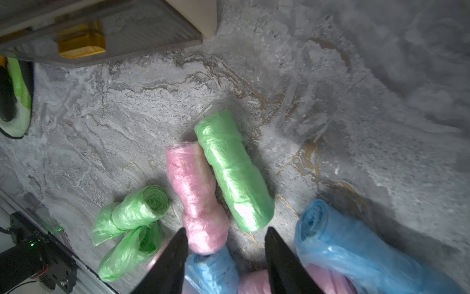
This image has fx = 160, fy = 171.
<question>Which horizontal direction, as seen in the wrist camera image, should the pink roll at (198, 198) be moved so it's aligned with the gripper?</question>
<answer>right</answer>
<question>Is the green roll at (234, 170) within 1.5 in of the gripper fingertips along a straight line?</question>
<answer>no</answer>
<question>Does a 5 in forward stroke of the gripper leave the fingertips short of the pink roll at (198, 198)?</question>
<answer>no</answer>
